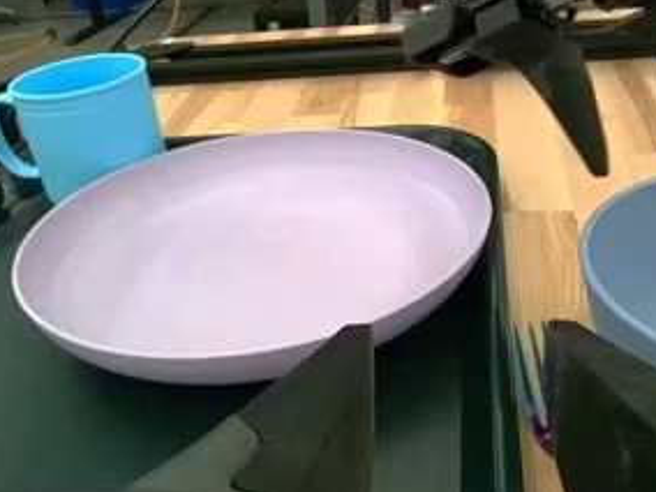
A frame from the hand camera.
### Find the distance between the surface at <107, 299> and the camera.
0.415 m

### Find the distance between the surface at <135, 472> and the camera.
0.312 m

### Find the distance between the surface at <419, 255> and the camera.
0.402 m

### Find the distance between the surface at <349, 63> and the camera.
0.763 m

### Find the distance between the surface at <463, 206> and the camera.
0.410 m

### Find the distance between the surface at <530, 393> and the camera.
0.313 m

